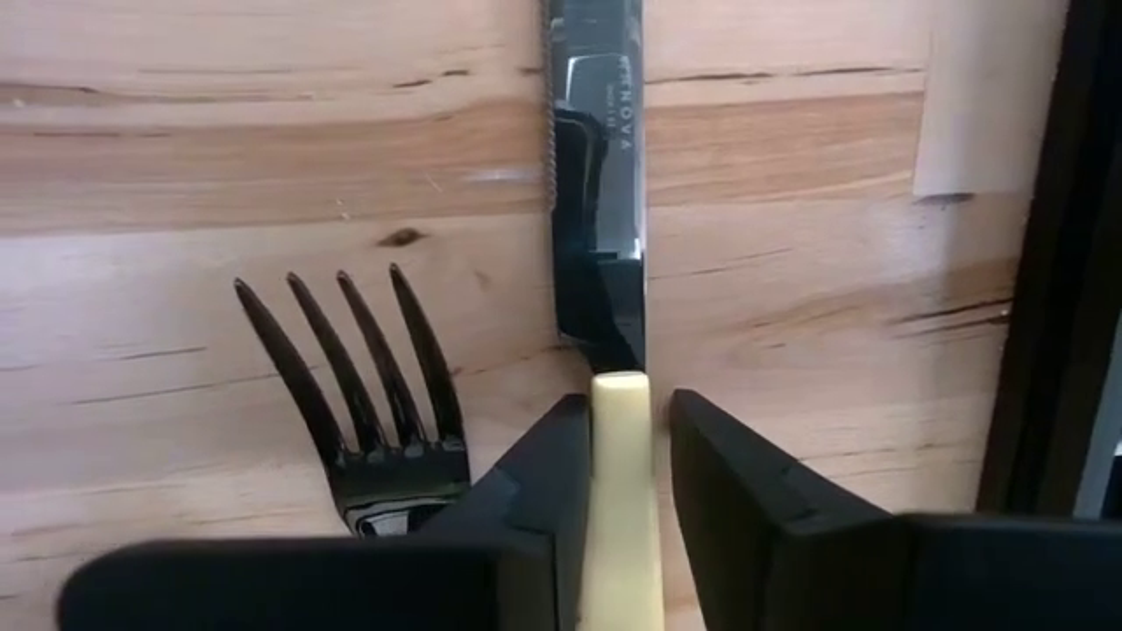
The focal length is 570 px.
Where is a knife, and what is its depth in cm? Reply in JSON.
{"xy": [593, 27], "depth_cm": 8.3}
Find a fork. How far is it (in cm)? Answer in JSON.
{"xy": [395, 482], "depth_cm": 9.9}
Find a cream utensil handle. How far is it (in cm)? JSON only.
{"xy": [621, 584], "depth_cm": 10.2}
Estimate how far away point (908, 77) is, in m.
0.09
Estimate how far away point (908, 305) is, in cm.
10.3
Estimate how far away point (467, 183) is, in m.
0.09
